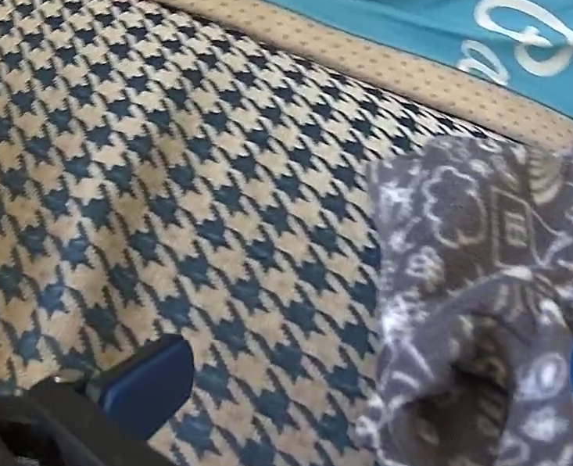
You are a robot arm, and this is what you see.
Quick sanity check: pixel (x=191, y=51) more than 0.2 meters out from the camera? Write 1 for yes and 0 for no.
1
What's the camera depth reading for pixel (x=84, y=148) in m? Number only.
0.27
How far away from the viewer does pixel (x=306, y=213) sit in m? Number only.
0.28
Verify: pixel (x=29, y=363) has smaller depth from the camera than pixel (x=216, y=188). Write 1 for yes and 0 for no.
1
